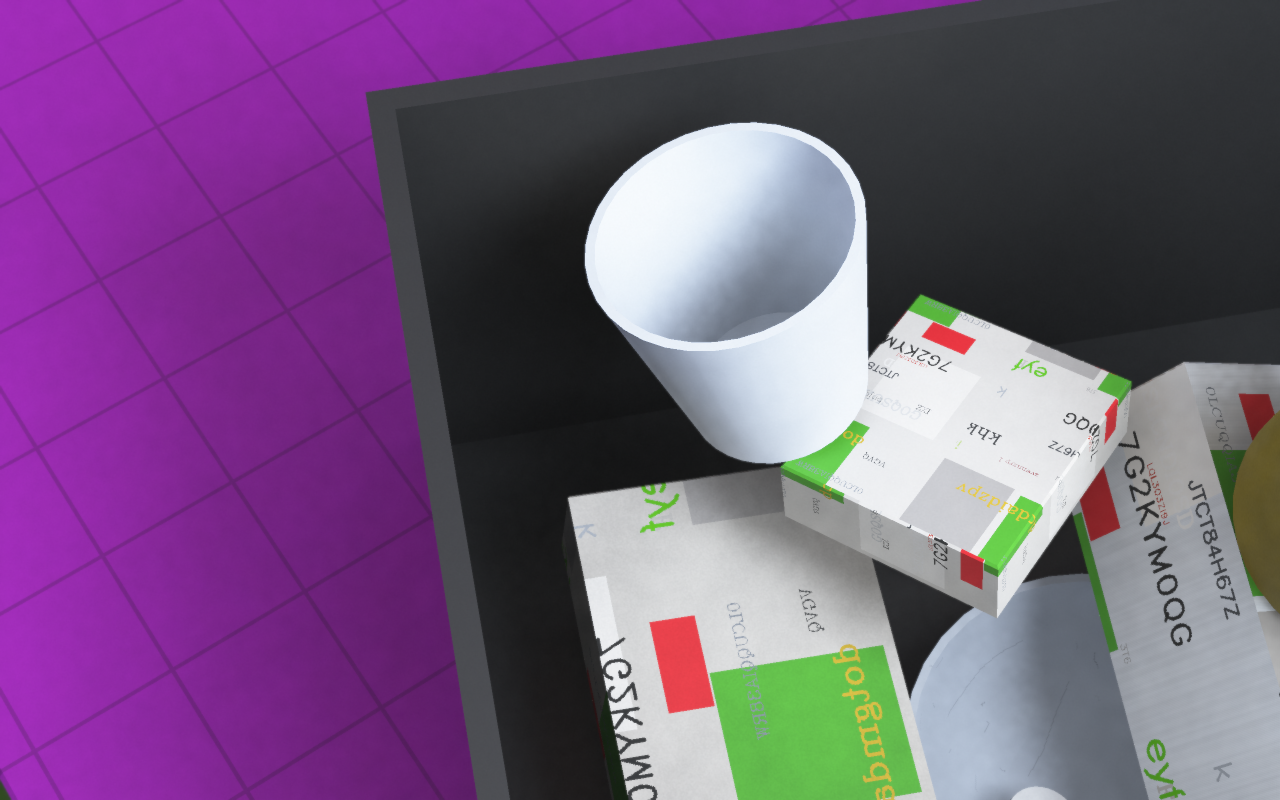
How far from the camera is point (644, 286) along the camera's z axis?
647 mm

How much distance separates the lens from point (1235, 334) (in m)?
0.852

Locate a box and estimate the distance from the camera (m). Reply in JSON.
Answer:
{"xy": [961, 454], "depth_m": 0.650}

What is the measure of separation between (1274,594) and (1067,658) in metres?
0.147

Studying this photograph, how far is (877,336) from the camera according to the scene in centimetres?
81.5

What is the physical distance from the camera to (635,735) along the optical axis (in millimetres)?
681

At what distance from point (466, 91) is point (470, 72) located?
0.286 meters

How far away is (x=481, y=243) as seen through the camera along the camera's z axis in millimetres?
708

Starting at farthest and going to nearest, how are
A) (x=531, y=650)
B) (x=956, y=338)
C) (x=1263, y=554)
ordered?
(x=531, y=650) → (x=956, y=338) → (x=1263, y=554)

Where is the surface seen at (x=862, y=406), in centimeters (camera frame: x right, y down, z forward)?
(7.1, 0.2, 66.7)

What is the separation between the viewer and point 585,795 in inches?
29.74

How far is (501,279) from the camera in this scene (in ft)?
2.394

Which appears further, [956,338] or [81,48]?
[81,48]

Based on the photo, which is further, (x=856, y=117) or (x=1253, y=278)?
(x=1253, y=278)

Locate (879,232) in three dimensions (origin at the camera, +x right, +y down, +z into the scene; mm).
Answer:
(86, -60, 750)

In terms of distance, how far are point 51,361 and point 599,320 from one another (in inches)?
9.42

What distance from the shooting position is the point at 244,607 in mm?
795

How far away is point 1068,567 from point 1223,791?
0.166 metres
